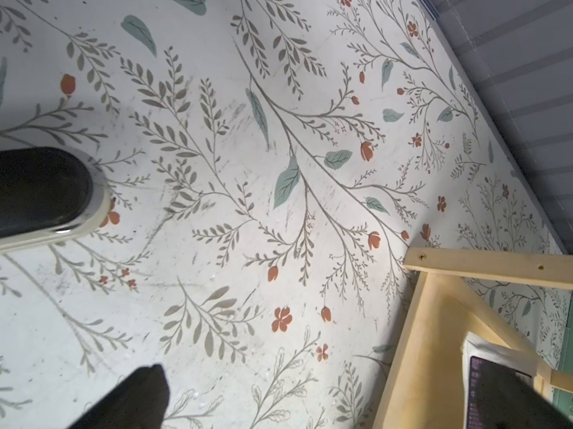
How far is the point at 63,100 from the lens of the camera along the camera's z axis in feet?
0.580

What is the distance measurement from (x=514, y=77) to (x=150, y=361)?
46.9 centimetres

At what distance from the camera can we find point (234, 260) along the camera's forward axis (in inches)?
8.69

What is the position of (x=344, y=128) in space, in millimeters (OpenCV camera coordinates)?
(50, -68, 272)

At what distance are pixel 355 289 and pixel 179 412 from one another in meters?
0.145

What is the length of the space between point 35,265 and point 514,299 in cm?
48.9

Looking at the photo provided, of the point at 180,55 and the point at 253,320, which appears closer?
the point at 180,55

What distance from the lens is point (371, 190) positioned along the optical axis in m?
0.286

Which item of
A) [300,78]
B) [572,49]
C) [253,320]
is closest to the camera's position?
[253,320]

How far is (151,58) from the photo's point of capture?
19.8cm

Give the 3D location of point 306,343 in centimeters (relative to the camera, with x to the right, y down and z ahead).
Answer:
(1.6, 8.8, 24.7)

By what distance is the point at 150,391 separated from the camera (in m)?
0.099

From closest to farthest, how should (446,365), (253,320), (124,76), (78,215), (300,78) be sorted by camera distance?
(78,215)
(124,76)
(253,320)
(300,78)
(446,365)

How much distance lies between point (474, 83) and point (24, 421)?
1.691 ft

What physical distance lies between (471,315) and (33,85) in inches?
14.82

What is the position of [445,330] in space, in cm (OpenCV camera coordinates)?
(14.7, 10.0, 29.8)

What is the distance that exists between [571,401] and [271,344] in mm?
490

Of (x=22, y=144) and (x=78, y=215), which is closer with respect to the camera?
(x=78, y=215)

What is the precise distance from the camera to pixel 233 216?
221mm

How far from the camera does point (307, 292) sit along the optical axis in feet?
0.816

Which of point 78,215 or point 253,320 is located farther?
point 253,320

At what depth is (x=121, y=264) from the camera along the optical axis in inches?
7.42

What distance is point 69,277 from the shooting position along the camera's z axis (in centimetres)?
17.8
